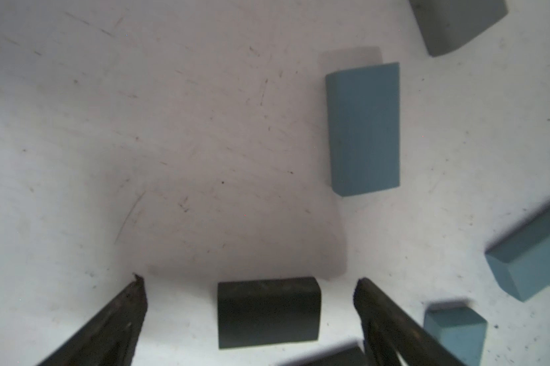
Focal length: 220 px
Which would a vertical shutter slit moving right-to-left across the frame expose first, the blue eraser near (362, 129) or the black eraser near (269, 313)?
=> the blue eraser
Tapping the blue eraser near (362, 129) on its left edge sends it which way, toward the centre or away from the centre of the image?
=> away from the centre
